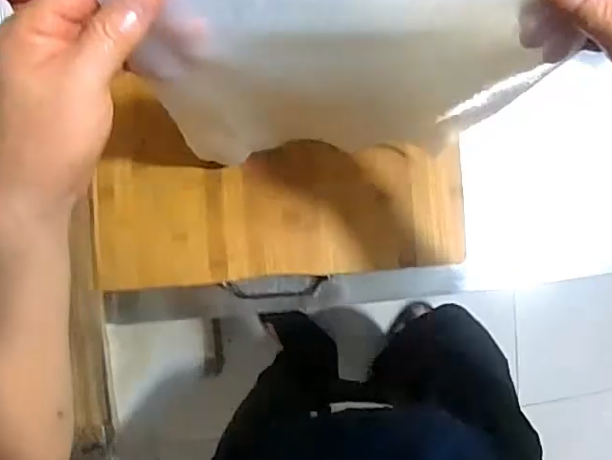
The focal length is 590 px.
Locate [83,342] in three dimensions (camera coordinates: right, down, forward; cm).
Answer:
(-26.3, 13.2, 64.6)

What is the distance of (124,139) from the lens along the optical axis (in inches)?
25.59

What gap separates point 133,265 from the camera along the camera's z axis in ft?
2.207

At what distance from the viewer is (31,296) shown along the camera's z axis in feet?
0.936

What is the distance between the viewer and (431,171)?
670mm

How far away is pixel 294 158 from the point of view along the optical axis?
0.672 meters

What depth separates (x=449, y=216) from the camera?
671 millimetres

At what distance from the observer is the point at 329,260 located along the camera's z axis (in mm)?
666

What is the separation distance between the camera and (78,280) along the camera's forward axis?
65.8cm

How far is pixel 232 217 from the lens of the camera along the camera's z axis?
67.2 cm
